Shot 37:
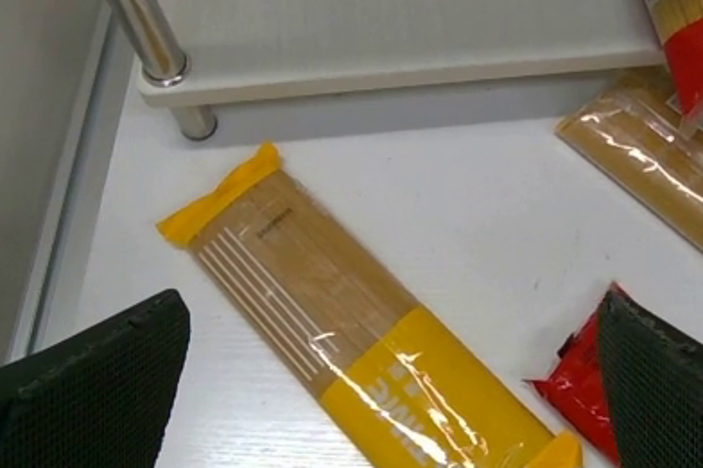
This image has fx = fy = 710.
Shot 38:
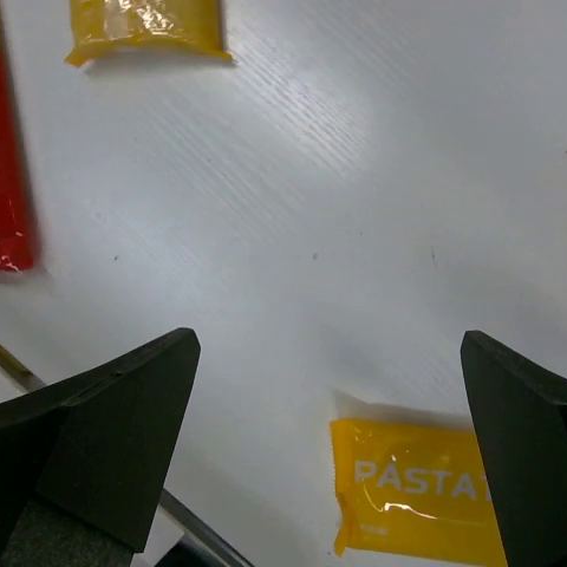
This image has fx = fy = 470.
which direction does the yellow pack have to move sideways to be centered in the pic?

right

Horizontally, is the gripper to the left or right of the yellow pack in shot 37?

left

